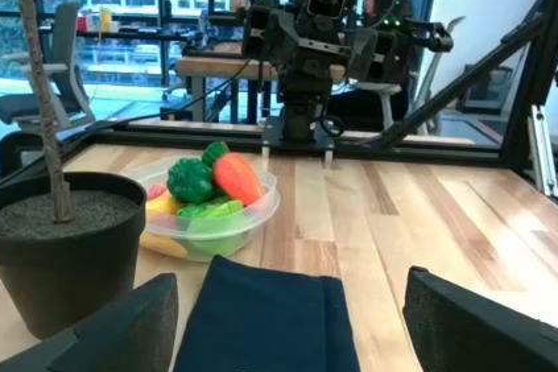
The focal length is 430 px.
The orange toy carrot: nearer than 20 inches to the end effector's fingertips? yes
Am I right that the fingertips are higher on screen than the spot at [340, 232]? no
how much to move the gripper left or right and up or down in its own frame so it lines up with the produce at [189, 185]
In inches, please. left 2.8 inches; down 2.6 inches
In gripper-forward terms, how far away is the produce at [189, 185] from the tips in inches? around 13.0 inches
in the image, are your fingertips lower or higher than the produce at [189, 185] lower
